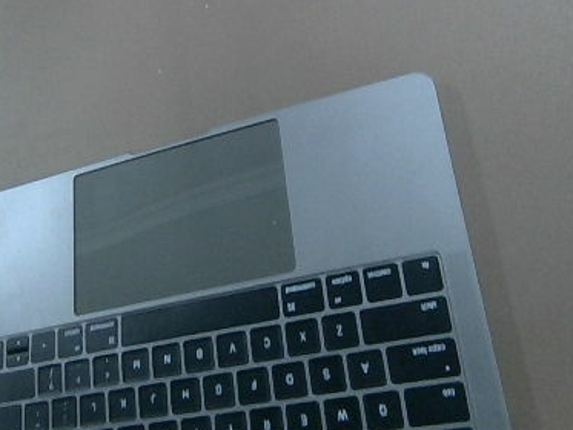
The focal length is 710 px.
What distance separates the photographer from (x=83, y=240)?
416mm

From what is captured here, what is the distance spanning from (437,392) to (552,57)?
0.550 ft

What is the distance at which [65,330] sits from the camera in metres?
0.41

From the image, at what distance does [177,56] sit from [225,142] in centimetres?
7.7

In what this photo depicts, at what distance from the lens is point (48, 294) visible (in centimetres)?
41.6

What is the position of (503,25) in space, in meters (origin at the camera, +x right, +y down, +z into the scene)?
(0.110, -0.096, 0.357)

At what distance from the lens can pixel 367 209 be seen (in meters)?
0.35

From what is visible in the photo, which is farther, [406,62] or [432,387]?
[406,62]

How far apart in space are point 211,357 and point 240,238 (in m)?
0.06

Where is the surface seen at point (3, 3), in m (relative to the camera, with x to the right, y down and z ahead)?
(-0.208, -0.155, 0.505)

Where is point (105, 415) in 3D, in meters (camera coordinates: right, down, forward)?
(-0.096, 0.106, 0.383)

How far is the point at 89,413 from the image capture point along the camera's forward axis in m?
0.39

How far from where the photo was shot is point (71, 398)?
1.289 feet

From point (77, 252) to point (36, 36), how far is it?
17.1cm

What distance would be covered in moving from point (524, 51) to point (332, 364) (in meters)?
0.18

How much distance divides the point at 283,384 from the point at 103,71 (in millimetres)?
234

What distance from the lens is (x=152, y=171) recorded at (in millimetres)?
408

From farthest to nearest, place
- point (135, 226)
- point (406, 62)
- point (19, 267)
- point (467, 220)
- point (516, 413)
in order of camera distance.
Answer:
1. point (19, 267)
2. point (135, 226)
3. point (406, 62)
4. point (467, 220)
5. point (516, 413)

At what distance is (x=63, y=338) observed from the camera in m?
0.41

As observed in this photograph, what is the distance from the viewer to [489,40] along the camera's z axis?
35.8cm

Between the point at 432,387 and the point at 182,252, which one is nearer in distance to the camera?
the point at 432,387

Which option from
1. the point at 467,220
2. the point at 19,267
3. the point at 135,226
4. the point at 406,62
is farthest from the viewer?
the point at 19,267
